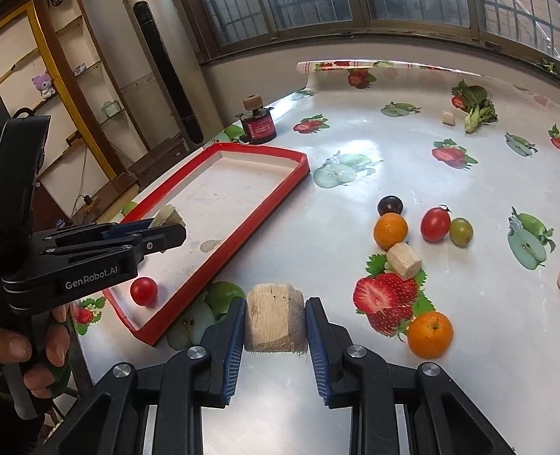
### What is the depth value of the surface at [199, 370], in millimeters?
The depth is 68 mm.

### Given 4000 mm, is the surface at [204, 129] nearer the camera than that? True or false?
true

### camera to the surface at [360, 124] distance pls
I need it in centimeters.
Estimated at 42.2 cm.

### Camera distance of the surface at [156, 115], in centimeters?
Looks like 188.6 cm.

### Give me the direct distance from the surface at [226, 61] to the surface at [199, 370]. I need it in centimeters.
That's roughly 213.6 cm.

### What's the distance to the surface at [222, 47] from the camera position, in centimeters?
Its depth is about 172.1 cm.

